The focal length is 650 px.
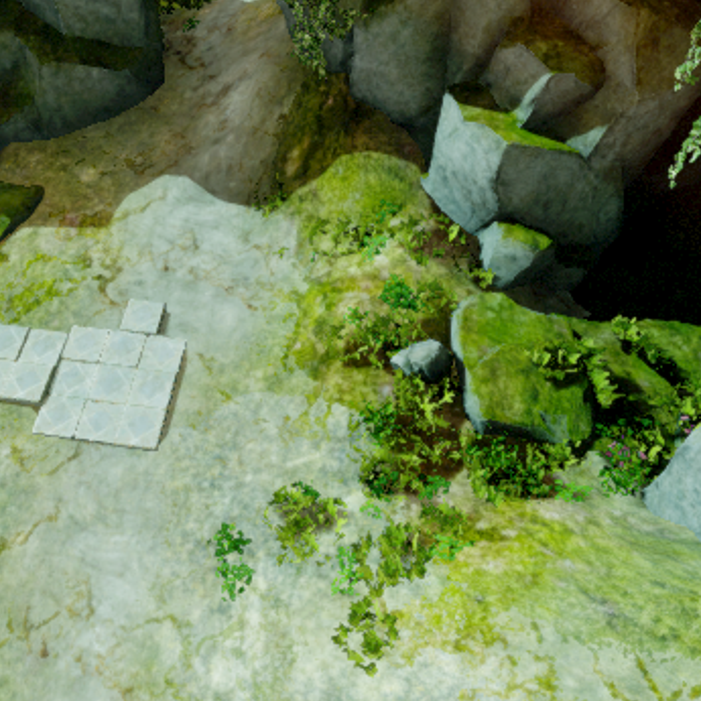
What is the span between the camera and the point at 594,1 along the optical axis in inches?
432

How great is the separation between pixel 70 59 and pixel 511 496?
13.9 metres

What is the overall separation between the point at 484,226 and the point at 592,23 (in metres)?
3.85

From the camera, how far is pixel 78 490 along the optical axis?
11.1 metres

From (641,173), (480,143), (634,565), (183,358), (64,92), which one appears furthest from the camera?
(64,92)

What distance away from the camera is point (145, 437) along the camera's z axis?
11584 millimetres

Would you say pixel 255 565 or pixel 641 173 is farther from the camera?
pixel 641 173

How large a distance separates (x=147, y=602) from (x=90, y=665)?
1.19m

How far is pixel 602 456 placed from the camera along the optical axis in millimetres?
11012

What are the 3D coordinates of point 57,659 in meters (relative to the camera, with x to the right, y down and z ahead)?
(-4.55, 4.77, 9.74)

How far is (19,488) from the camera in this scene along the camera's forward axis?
435 inches

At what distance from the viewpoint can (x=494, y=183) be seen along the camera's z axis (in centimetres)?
1209

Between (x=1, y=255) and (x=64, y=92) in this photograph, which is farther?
(x=64, y=92)

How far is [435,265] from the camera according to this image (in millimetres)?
13100

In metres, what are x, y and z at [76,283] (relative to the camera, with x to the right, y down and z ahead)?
(-5.98, -1.46, 13.39)

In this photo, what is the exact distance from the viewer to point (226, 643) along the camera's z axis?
9.75 m

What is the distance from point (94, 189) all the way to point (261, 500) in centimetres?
871

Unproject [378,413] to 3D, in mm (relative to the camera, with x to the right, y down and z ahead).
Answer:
(431, 1086, 11643)

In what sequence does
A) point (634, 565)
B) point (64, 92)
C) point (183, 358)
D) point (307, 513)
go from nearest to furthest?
1. point (634, 565)
2. point (307, 513)
3. point (183, 358)
4. point (64, 92)

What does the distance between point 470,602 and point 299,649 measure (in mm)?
2552

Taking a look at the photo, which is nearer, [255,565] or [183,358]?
[255,565]

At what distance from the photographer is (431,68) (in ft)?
41.5

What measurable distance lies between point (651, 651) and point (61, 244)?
42.2 feet
